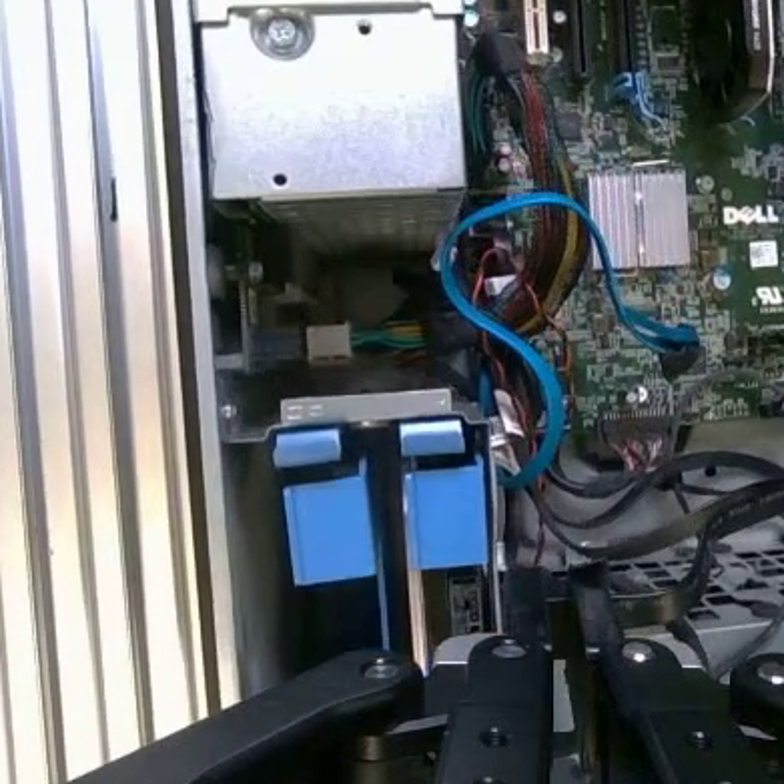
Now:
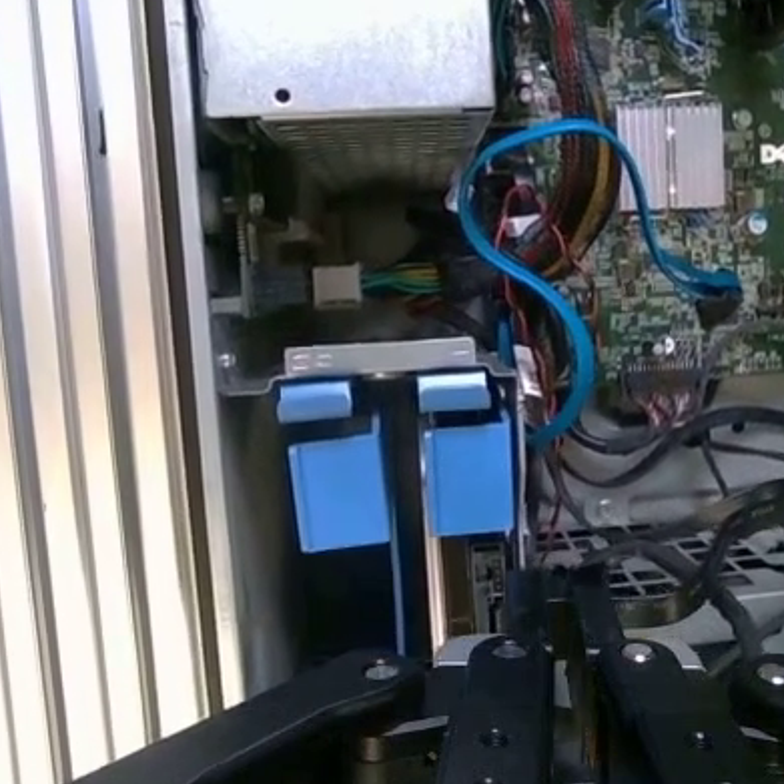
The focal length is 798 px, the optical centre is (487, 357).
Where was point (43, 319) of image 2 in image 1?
[54, 374]
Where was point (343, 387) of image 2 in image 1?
[333, 435]
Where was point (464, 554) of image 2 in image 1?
[443, 586]
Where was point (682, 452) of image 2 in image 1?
[655, 494]
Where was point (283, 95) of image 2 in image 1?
[281, 179]
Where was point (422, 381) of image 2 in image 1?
[403, 429]
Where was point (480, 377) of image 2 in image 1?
[455, 425]
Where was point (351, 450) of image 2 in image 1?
[341, 491]
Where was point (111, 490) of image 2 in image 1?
[115, 535]
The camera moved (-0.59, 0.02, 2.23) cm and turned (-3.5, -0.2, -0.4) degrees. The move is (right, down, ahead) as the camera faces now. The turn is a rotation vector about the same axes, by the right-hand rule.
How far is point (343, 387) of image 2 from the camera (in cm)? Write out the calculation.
Match in image 1: (333, 435)
Lens distortion: small
Without the rotation = (333, 435) rotated by (3.5, 0.2, 0.4) degrees = (336, 385)
Parallax in x = 336 - 343 = -7 px, too small to triangulate
Depth by eye ≈ 18.3 cm
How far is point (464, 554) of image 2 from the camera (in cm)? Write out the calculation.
Match in image 1: (443, 586)
Lens distortion: small
Without the rotation = (443, 586) rotated by (3.5, 0.2, 0.4) degrees = (445, 534)
Parallax in y = 534 - 554 = -20 px
Pixels from centre = 534 - 357 = 177 px
Depth = (focal length * move down - pixels from centre * move ahead) / parallax = (798 * 0.02 - 177 * 2.23) / (-20) = (15.96 - 394.71) / (-20) = -378.75 / (-20) = 18.9 cm
